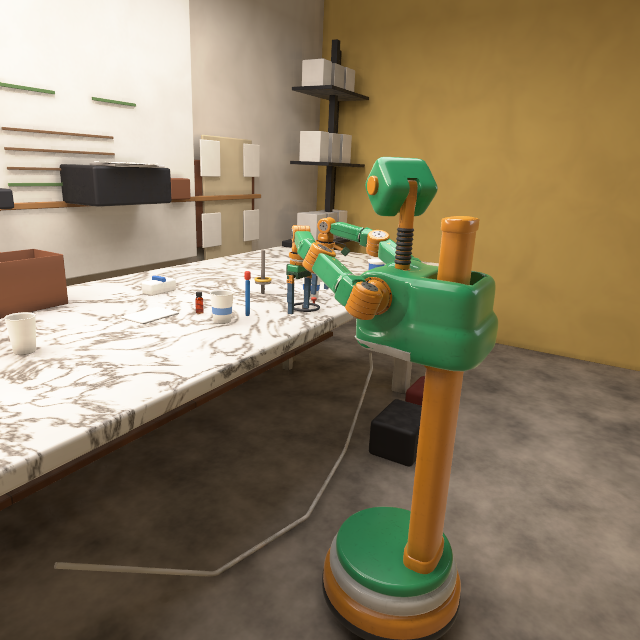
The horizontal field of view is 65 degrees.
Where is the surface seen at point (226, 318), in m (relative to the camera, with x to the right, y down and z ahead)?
(-0.308, -0.005, 1.657)

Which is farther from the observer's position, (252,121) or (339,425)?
(252,121)

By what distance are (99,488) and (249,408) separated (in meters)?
0.906

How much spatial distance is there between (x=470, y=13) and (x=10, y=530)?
405.0 cm

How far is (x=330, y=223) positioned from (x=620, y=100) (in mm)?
2677

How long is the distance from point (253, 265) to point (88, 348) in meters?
1.339

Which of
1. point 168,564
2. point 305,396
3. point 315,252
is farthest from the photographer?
point 305,396

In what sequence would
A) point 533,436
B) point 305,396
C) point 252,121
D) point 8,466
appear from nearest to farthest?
point 8,466
point 533,436
point 305,396
point 252,121

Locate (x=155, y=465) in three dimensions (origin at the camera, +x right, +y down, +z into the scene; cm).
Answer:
(-72.4, 64.0, 221.3)

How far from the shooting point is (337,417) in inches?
106.61

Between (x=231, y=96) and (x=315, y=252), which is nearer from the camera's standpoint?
(x=315, y=252)

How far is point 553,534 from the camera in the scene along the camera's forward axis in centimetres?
188.9

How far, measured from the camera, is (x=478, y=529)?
1899 mm

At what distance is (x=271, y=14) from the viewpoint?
3563 millimetres

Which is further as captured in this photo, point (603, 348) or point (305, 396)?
point (603, 348)

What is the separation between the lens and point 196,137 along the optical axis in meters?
3.165

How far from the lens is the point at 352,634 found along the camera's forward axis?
1.448 meters

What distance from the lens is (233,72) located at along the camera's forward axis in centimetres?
334.2

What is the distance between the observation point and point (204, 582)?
1.606 meters

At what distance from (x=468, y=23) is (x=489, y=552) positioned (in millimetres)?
3478

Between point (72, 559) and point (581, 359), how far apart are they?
3468 millimetres

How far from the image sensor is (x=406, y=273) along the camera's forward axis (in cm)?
124.1

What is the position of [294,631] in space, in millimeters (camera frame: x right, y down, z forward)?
(-74, 898, 1450)
